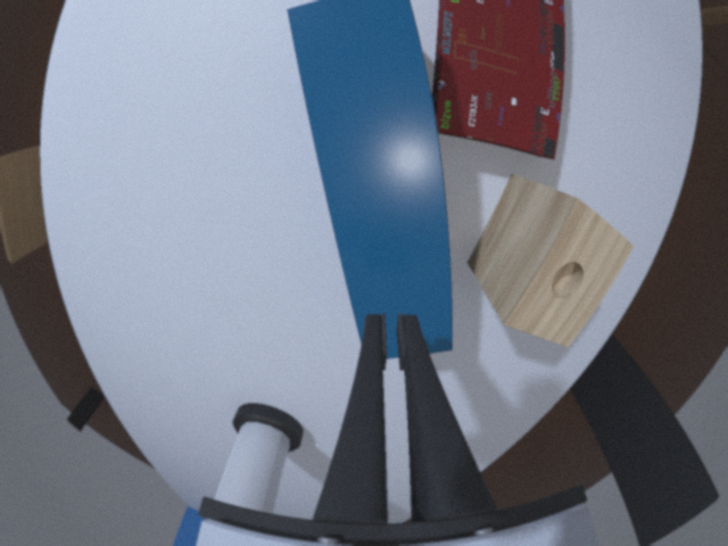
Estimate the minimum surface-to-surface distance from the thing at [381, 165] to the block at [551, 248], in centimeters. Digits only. 2
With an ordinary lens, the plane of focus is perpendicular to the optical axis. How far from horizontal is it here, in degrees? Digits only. 27
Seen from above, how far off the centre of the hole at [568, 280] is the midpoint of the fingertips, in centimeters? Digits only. 9
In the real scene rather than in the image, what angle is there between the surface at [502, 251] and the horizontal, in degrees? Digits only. 90
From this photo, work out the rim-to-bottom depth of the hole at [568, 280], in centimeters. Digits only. 1
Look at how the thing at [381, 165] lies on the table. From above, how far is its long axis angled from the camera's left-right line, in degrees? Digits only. 80
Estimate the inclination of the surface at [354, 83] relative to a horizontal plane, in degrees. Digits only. 0
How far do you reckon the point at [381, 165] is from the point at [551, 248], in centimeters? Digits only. 9
